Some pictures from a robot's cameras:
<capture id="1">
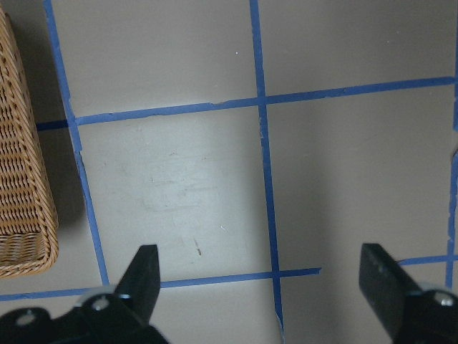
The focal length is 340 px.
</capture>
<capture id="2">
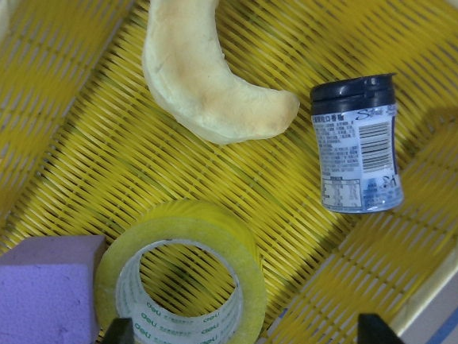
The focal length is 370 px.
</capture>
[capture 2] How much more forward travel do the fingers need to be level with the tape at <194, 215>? 0.076 meters
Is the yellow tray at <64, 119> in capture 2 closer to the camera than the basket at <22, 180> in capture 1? Yes
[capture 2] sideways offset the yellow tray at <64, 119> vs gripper 0.121 meters to the left
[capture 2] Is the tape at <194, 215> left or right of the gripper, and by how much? 0.026 meters to the left
